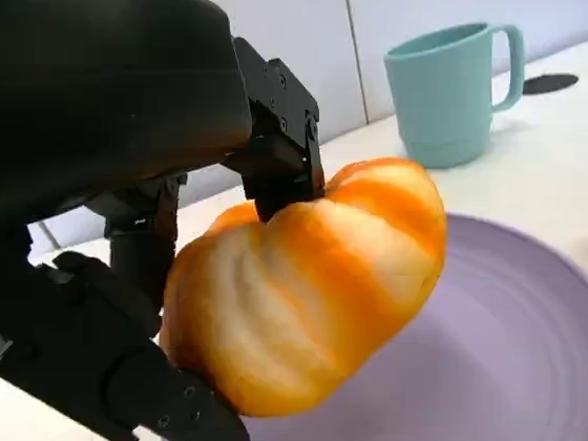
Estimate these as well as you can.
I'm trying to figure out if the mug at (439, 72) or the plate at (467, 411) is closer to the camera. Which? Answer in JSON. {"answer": "plate"}
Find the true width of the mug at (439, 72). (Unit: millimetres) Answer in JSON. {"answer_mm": 108}
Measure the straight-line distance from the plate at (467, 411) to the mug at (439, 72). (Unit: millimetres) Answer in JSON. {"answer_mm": 254}
